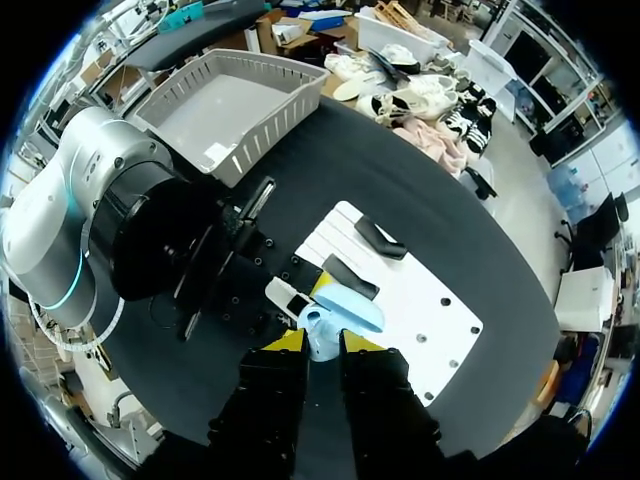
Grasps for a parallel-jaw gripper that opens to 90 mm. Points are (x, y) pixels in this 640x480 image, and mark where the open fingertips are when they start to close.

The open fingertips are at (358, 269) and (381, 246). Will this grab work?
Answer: No

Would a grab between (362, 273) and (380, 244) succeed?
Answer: No

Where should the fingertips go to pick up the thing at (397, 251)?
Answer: [[365, 254], [386, 230]]

